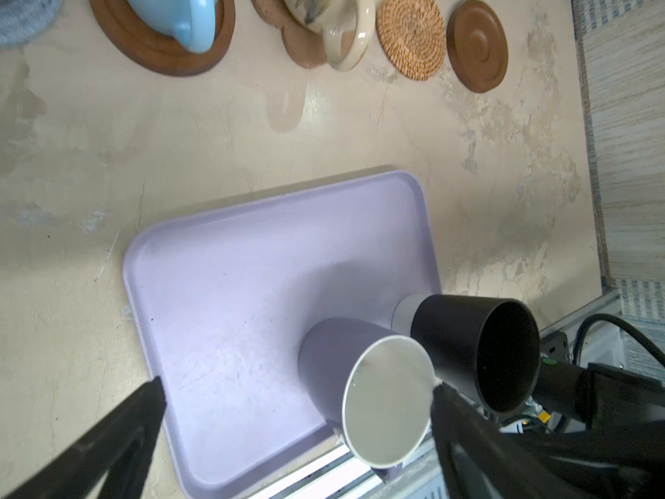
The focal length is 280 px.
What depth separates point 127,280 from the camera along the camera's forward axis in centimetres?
18.6

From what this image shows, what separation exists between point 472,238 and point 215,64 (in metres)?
0.359

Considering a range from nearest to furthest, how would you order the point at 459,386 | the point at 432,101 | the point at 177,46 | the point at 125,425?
the point at 125,425 < the point at 177,46 < the point at 459,386 < the point at 432,101

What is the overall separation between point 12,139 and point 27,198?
3.9 centimetres

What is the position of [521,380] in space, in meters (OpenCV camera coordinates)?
(0.163, 0.108, 0.275)

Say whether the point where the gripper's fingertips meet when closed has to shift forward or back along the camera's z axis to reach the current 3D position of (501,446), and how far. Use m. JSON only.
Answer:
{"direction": "back", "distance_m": 0.020}

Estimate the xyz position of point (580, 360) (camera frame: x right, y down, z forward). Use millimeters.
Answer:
(396, 168, 519)

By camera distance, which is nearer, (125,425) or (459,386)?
(125,425)

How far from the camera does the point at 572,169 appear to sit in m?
0.530

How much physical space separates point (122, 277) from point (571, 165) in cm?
66.7

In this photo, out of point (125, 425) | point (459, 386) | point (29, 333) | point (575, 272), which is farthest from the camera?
point (575, 272)

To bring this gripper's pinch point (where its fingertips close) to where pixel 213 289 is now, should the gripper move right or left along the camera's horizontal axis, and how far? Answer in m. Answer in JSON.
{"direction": "left", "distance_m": 0.089}

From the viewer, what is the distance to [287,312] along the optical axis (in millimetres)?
262

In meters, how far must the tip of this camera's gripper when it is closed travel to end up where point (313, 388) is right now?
0.149

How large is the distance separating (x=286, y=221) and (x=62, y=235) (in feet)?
0.566

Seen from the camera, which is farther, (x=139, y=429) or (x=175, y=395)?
(x=175, y=395)

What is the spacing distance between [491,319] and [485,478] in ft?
0.764

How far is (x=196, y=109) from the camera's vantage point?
221 millimetres

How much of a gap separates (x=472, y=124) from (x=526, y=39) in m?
0.190

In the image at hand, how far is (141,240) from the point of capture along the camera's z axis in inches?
7.62

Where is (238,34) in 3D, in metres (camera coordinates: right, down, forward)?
(-0.086, -0.182, 0.239)

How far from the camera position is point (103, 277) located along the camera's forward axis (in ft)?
0.621

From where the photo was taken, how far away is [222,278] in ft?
0.759

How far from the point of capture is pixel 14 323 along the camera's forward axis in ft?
0.537

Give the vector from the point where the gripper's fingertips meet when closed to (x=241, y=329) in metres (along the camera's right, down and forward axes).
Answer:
(-0.068, 0.018, 0.146)

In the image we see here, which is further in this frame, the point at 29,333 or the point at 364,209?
the point at 364,209

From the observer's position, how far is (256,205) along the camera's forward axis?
0.239 metres
